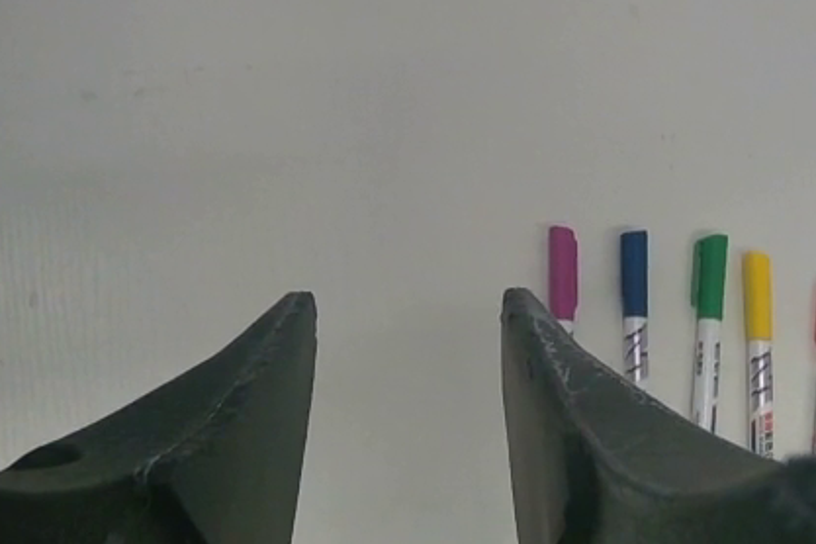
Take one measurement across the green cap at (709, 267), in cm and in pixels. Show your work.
True span ~ 3.9 cm
Edges: (706, 318), (711, 236)
Apparent span = sqrt((711 - 706)**2 + (318 - 236)**2) = 82 px
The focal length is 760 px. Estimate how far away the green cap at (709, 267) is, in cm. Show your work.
Distance from the camera = focal length * true span / apparent span = 760 * 3.9 / 82 = 36.1 cm
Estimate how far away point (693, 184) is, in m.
0.38
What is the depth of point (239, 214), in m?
0.31
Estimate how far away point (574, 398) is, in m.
0.10
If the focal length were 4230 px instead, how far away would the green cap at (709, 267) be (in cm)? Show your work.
Distance from the camera = focal length * true span / apparent span = 4230 * 3.9 / 82 = 201.2 cm
